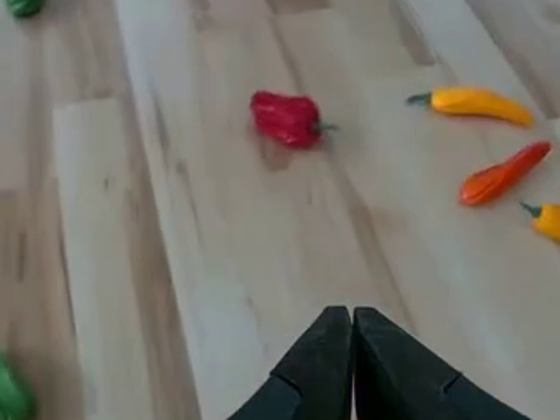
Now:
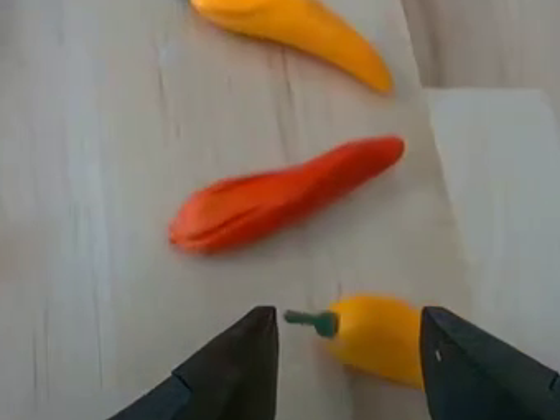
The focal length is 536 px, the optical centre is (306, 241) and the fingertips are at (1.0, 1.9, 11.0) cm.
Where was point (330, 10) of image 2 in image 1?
[495, 93]
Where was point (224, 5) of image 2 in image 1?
[448, 103]
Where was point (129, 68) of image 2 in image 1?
[413, 140]
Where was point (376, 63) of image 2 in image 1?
[524, 112]
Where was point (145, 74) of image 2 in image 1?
[421, 141]
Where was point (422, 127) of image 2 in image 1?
[553, 137]
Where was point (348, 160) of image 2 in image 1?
[527, 154]
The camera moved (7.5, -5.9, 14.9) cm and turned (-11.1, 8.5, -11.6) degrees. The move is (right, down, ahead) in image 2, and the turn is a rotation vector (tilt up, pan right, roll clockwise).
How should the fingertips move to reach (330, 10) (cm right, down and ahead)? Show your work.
In image 1: (495, 93)
Lens distortion: small
With the camera's turn undone = (495, 93) rotated by (11.1, -8.5, 11.6) degrees = (456, 19)
Disparity in x = 456 - 330 = 126 px
Pixels from centre = 456 - 306 = 150 px
Depth = (focal length × move right - pixels from centre × move ahead) / disparity = (536 × 7.5 - 150 × 14.9) / 126 = (4020 - 2235) / 126 = 1785 / 126 = 14.2 cm
Right of the camera = (x - centre x) × depth / focal length = (330 - 306) × 14.2 / 536 = 0.6 cm
Down from the camera = (y - centre y) × depth / focal length = (10 - 241) × 14.2 / 536 = -6.1 cm
From the fingertips = (right, down, depth) - fingertips = (0.6, -6.1, 14.2) - (1.0, 1.9, 11.0) = (-0.4, -8.0, 3.2) cm
If I closed now, would that point be between the fingertips? no
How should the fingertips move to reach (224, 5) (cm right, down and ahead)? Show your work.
In image 1: (448, 103)
Lens distortion: small
With the camera's turn undone = (448, 103) rotated by (11.1, -8.5, 11.6) degrees = (408, 18)
Disparity in x = 408 - 224 = 184 px
Pixels from centre = 408 - 306 = 102 px
Depth = (focal length × move right - pixels from centre × move ahead) / disparity = (536 × 7.5 - 102 × 14.9) / 184 = (4020 - 1519.8) / 184 = 2500.2 / 184 = 13.6 cm
Right of the camera = (x - centre x) × depth / focal length = (224 - 306) × 13.6 / 536 = -2.1 cm
Down from the camera = (y - centre y) × depth / focal length = (5 - 241) × 13.6 / 536 = -6.0 cm
From the fingertips = (right, down, depth) - fingertips = (-2.1, -6.0, 13.6) - (1.0, 1.9, 11.0) = (-3.1, -7.9, 2.6) cm
If I closed now, would that point be between the fingertips? no
